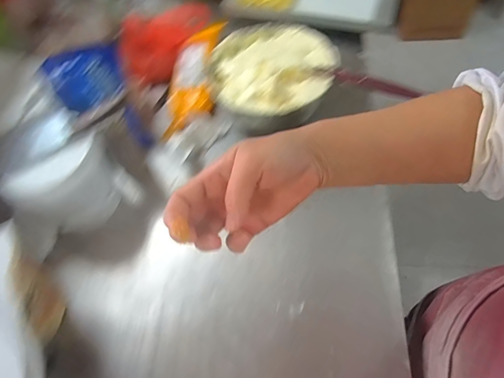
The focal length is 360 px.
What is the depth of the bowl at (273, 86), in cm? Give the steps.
Edge pixels: (206, 62), (339, 62)
Real size: about 29.3 cm
Size in pixels = 339 - 206 = 133 px
Depth = focal length * real size / size in pixels = 360 * 29.3 / 133 = 79.3 cm
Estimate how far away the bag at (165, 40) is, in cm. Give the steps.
Edge pixels: (122, 23), (209, 23)
Real size: about 21.3 cm
Size in pixels = 209 - 122 = 87 px
Depth = focal length * real size / size in pixels = 360 * 21.3 / 87 = 88.1 cm
